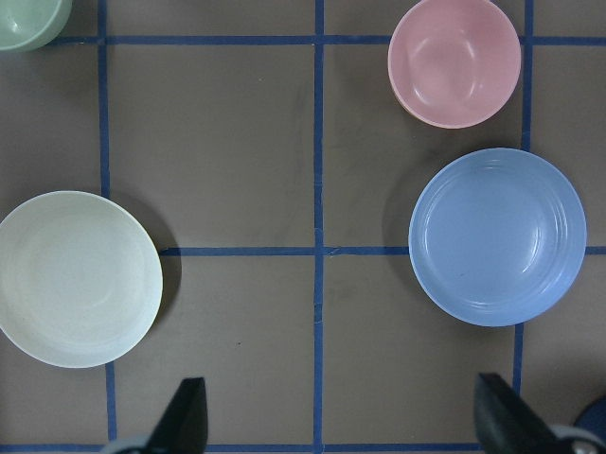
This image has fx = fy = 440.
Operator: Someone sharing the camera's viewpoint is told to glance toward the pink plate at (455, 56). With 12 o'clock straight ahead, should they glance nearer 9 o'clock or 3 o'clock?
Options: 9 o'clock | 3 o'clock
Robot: 3 o'clock
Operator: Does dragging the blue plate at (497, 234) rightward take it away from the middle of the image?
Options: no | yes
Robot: yes
